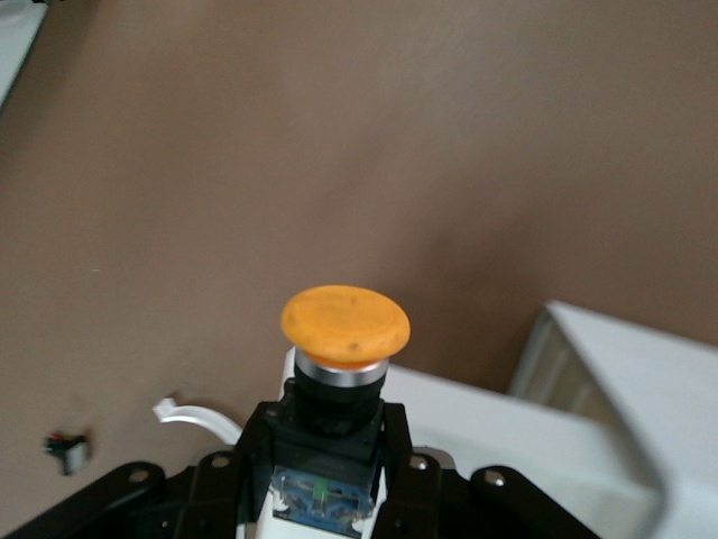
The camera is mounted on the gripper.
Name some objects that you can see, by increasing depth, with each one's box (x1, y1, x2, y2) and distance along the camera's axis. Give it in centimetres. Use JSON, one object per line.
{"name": "white curved plastic part", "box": [153, 398, 242, 445], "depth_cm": 59.9}
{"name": "small black plastic part", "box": [43, 433, 90, 476], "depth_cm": 64.3}

